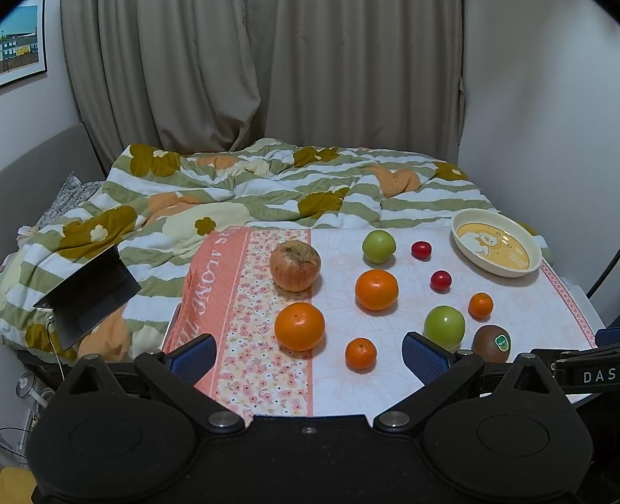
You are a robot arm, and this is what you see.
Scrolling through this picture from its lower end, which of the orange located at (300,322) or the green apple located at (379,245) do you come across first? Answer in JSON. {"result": "the orange"}
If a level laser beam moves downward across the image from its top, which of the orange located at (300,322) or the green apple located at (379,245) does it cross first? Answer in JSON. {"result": "the green apple"}
